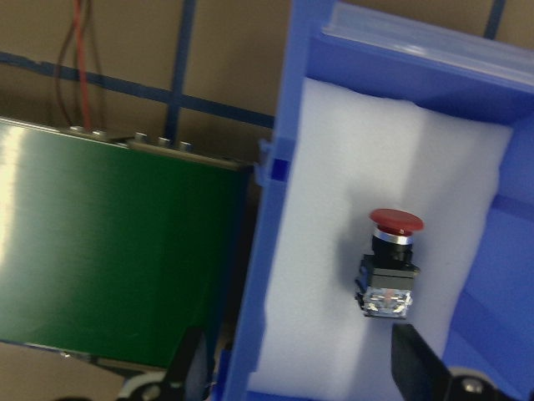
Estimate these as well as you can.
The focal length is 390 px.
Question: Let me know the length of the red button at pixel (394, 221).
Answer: About 3.9cm

